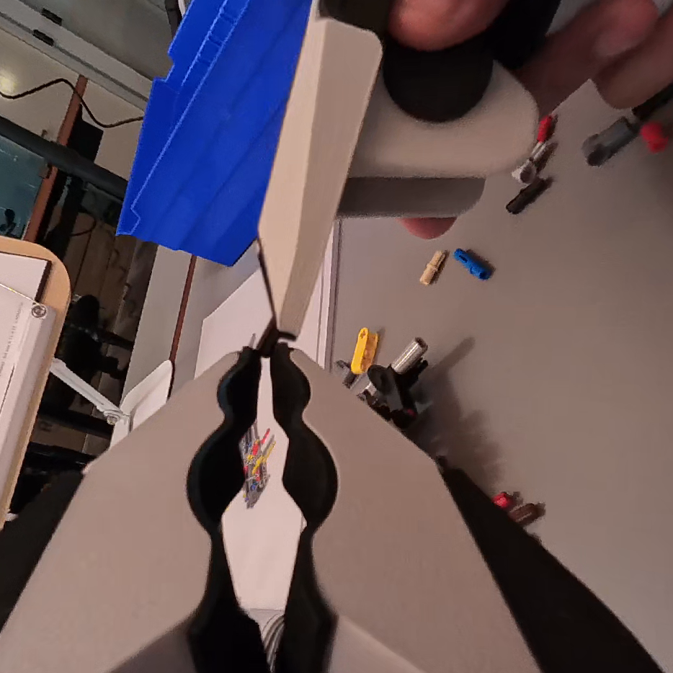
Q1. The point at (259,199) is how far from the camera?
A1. The point at (259,199) appears at a camera distance of 469 millimeters.

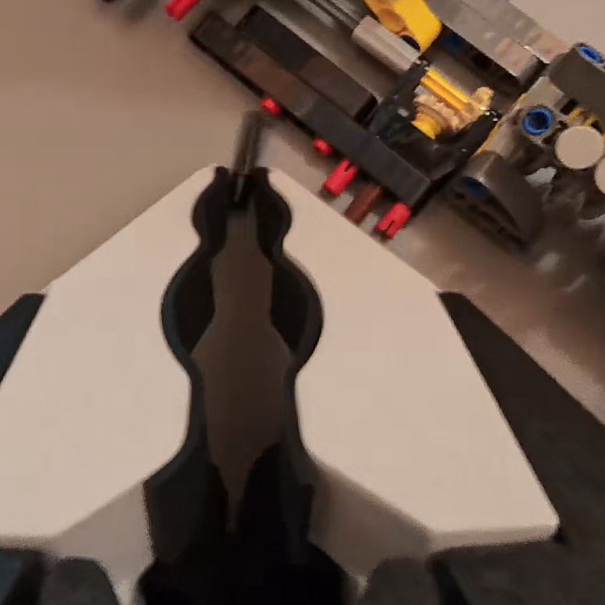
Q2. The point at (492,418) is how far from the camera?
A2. The point at (492,418) appears at a camera distance of 80 millimeters.

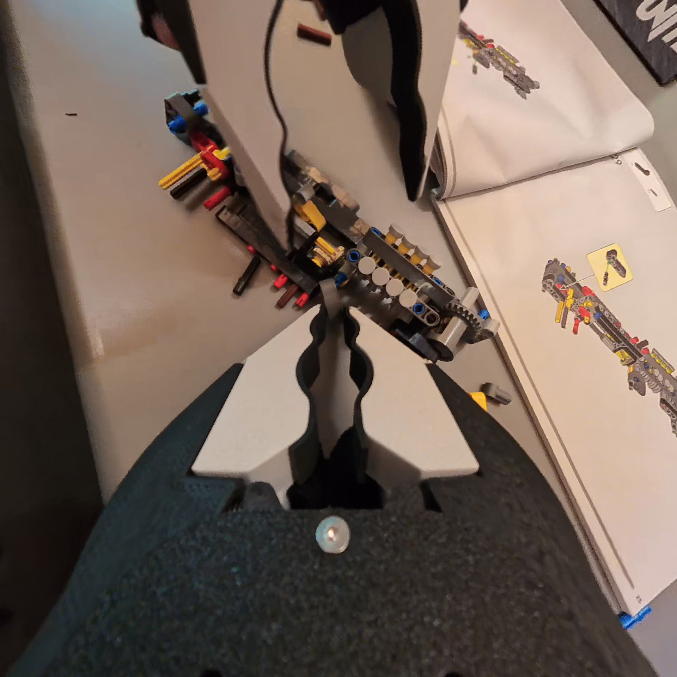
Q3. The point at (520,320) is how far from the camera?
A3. The point at (520,320) appears at a camera distance of 181 millimeters.

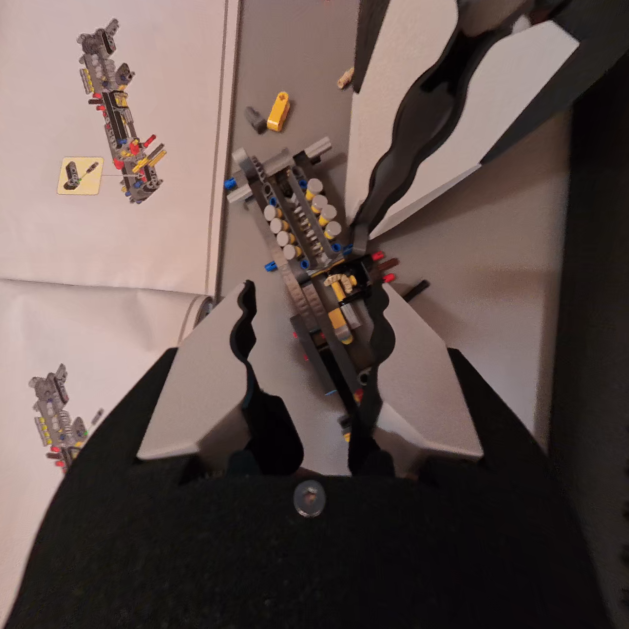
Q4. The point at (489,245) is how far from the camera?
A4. The point at (489,245) appears at a camera distance of 170 millimeters.

